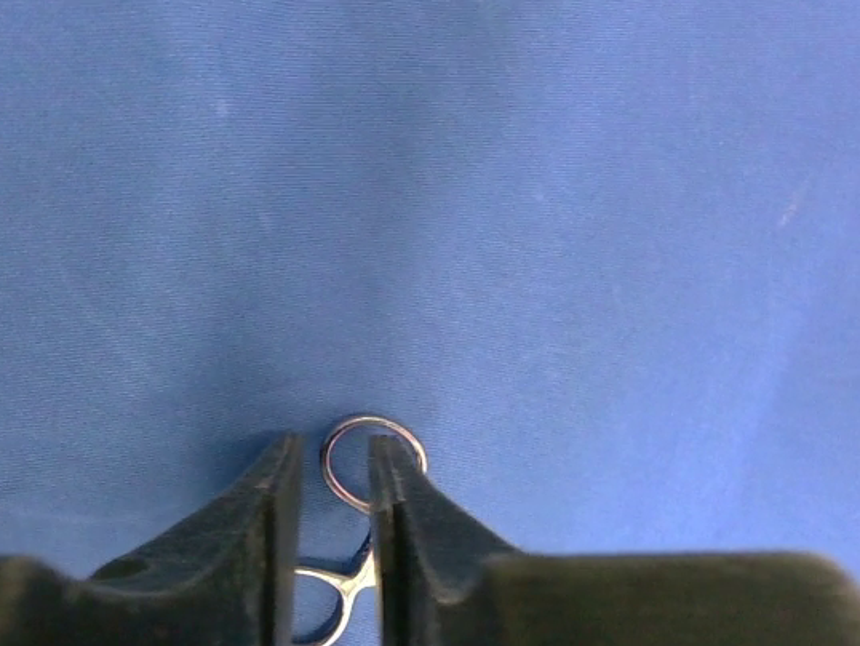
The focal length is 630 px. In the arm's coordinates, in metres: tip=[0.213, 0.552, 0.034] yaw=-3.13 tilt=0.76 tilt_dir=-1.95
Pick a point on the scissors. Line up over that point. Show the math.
Scissors: at (358, 576)
Going straight down, the gripper lands at: (326, 436)
Error right in the picture ~ 0.008 m
Error up in the picture ~ -0.038 m
Picture right, in the arm's axes = (cos(yaw), sin(yaw)) = (cos(-3.13), sin(-3.13)) = (-1.000, -0.012)
Picture up, in the arm's axes = (-sin(yaw), cos(yaw)) = (0.012, -1.000)
Move = error right * picture right + error up * picture up = 0.008 * (-1.000, -0.012) + (-0.038) * (0.012, -1.000) = (-0.008, 0.038) m
New position = tip + move = (0.213, 0.552) + (-0.008, 0.038) = (0.205, 0.590) m
Distance to move = sqrt((-0.008)**2 + 0.038**2) = 0.039 m
Lined up to begin with (within 0.02 m)? 0.039 >= 0.02, so no
